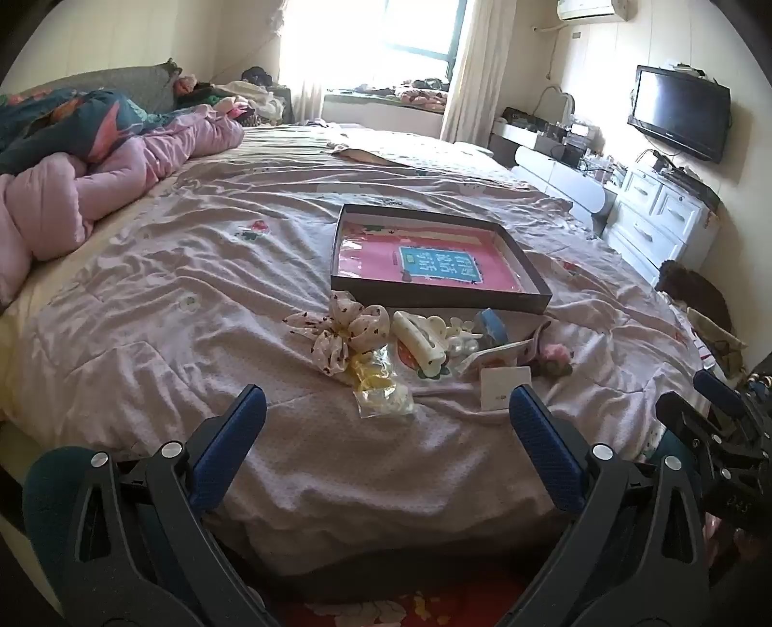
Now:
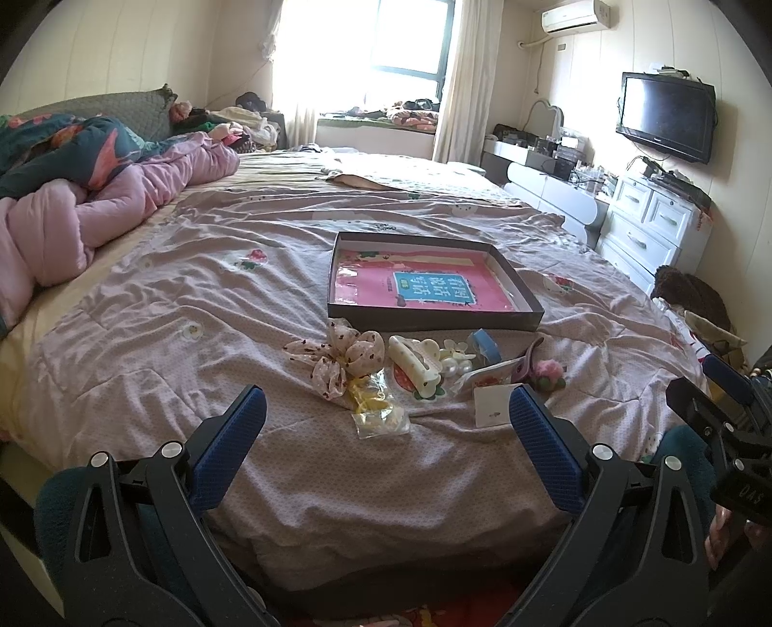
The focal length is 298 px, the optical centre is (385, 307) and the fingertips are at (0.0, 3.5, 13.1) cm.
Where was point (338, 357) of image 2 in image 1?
[340, 331]
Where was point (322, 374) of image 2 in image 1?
[323, 348]
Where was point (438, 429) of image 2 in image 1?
[442, 410]
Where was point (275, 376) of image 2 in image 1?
[274, 350]
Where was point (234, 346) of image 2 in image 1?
[232, 318]
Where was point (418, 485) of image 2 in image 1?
[420, 469]
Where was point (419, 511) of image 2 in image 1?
[420, 495]
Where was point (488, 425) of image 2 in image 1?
[494, 408]
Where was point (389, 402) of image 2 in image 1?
[393, 380]
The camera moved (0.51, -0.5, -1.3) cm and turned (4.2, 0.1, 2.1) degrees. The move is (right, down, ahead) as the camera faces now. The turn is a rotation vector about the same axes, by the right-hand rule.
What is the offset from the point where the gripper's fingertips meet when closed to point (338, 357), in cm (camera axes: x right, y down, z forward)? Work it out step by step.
Same point in image 1: (340, 331)
Lens distortion: small
Corrected for the turn = (340, 331) rotated by (-4.2, -0.1, -2.1) degrees = (340, 355)
Parallax in x = 340 - 338 = 2 px, too small to triangulate
Estimated depth ~ 29.4 cm
Right of the camera ~ -4.7 cm
Down from the camera ~ 5.1 cm
From the fingertips = (right, down, depth) - fingertips = (-4.7, 5.1, 29.4) - (0.0, 3.5, 13.1) = (-4.7, 1.6, 16.3) cm
Between the fingers? no
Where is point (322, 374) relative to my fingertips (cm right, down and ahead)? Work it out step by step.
Same point in image 1: (323, 348)
Lens distortion: small
Corrected for the turn = (323, 348) rotated by (-4.2, -0.1, -2.1) degrees = (324, 373)
Parallax in x = 324 - 322 = 2 px, too small to triangulate
Estimated depth ~ 26.1 cm
Right of the camera ~ -5.7 cm
Down from the camera ~ 6.1 cm
From the fingertips = (right, down, depth) - fingertips = (-5.7, 6.1, 26.1) - (0.0, 3.5, 13.1) = (-5.7, 2.6, 13.0) cm
Between the fingers? no
